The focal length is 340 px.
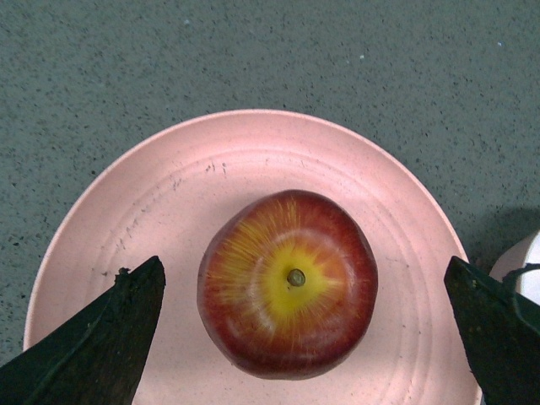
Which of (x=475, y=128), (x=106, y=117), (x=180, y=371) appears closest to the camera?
(x=180, y=371)

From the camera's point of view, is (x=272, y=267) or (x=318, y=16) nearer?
(x=272, y=267)

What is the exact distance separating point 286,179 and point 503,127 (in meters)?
0.18

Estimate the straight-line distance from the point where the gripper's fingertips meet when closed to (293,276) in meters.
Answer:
0.02

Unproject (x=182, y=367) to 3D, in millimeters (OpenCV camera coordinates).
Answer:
(-45, 83, 174)

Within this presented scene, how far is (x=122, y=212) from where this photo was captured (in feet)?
0.62

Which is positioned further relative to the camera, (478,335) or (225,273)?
(225,273)

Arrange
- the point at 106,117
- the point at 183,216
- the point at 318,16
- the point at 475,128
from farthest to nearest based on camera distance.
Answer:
the point at 318,16
the point at 475,128
the point at 106,117
the point at 183,216

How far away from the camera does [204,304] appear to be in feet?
0.42

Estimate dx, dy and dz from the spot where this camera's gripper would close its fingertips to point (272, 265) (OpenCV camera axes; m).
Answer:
(-0.009, 0.003, 0.022)

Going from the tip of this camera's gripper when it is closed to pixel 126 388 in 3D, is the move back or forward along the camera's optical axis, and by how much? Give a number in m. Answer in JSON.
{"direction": "back", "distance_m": 0.021}

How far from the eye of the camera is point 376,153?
7.93 inches

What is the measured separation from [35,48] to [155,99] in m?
0.10

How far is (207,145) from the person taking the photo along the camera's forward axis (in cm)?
20.3

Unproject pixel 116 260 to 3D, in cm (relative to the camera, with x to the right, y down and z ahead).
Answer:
(-8.5, 2.9, 18.6)

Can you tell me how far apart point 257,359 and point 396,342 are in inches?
4.10

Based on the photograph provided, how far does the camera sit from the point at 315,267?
0.12 m

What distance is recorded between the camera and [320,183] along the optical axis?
214mm

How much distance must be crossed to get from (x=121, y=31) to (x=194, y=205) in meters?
0.16

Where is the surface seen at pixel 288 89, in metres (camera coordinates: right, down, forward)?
(0.014, -0.088, 0.249)

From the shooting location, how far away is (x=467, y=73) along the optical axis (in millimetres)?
274

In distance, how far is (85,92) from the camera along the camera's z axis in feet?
0.76

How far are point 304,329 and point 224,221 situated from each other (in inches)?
3.85

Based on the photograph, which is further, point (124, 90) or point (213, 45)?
point (213, 45)

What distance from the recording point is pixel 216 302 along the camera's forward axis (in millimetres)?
122

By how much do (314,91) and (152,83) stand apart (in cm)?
11.8

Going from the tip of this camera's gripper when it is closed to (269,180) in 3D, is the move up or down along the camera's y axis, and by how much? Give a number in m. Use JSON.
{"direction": "up", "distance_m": 0.035}
